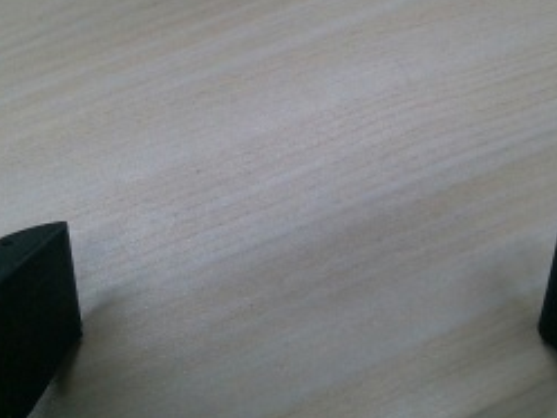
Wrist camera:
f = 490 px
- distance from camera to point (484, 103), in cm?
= 18.4
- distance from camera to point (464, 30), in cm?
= 20.2
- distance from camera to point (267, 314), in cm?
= 14.5
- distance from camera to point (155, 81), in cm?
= 18.5
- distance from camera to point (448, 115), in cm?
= 18.1
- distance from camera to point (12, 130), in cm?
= 17.3
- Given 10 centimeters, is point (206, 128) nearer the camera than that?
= No
